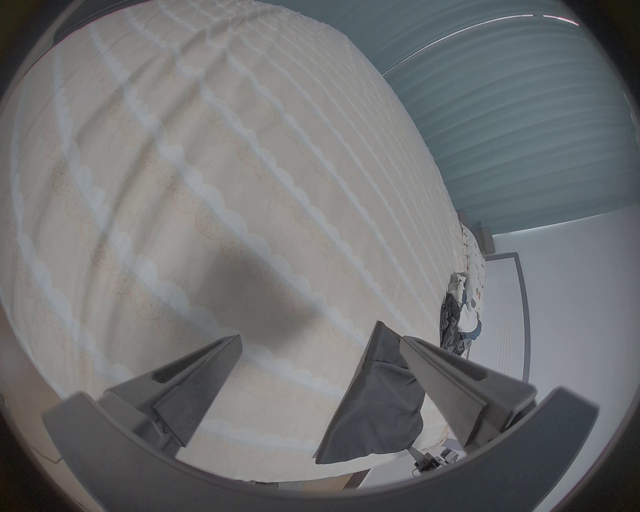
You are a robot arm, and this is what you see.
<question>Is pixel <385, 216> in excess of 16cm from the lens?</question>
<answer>yes</answer>
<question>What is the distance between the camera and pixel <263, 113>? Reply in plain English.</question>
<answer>The distance between the lens and pixel <263, 113> is 16.6cm.</answer>
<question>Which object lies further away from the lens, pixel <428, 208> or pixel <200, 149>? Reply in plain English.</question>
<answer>For pixel <428, 208> versus pixel <200, 149>, the deeper object is pixel <428, 208>.</answer>
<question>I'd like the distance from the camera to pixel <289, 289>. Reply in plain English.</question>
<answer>Pixel <289, 289> sits 16.5cm from the camera.</answer>
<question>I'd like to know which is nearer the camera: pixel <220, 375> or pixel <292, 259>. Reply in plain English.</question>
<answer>Between pixel <220, 375> and pixel <292, 259>, the one more in the foreground is pixel <220, 375>.</answer>
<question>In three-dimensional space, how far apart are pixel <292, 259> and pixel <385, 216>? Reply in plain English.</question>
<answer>Taking depth into account, pixel <292, 259> and pixel <385, 216> are 21.4cm apart.</answer>
